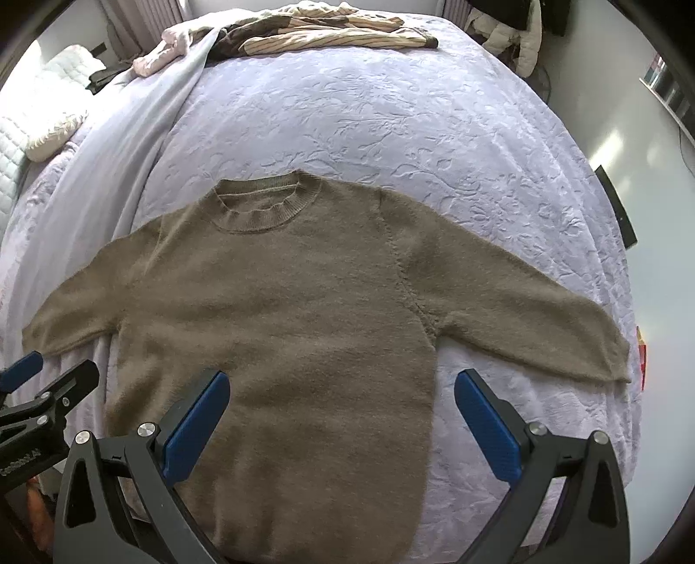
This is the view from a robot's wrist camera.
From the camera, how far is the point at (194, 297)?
The point at (194, 297) sits 29.1 cm from the camera.
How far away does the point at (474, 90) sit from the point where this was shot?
The range from the camera to the point at (474, 90) is 41.1 cm.
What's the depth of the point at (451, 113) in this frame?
The camera's distance to the point at (451, 113) comes out to 38.0 cm.
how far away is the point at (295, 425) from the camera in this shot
Measured from the camera, the point at (295, 425) is 24.0 cm away.
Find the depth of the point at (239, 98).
Measured from the camera, the point at (239, 98) is 42.4 cm away.
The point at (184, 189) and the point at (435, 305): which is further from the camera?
Between the point at (184, 189) and the point at (435, 305), the greater distance from the camera belongs to the point at (184, 189).
